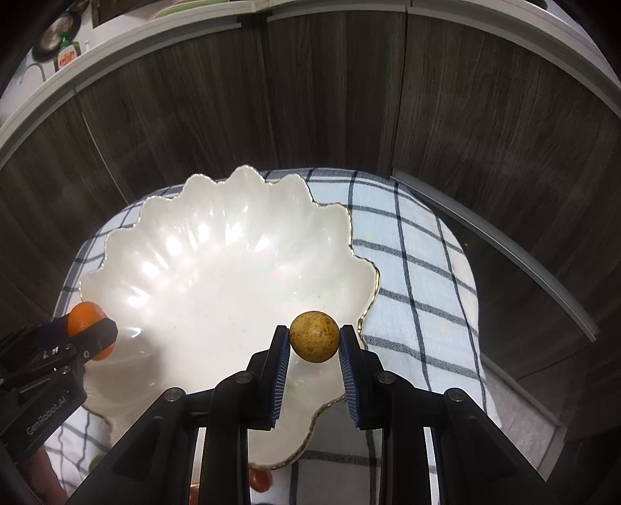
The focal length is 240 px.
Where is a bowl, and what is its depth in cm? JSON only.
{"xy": [218, 263], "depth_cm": 24.4}
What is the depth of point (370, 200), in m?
0.290
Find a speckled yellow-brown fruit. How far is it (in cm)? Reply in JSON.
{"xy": [313, 332], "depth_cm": 11.0}
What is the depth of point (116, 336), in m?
0.121
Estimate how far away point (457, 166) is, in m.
0.319
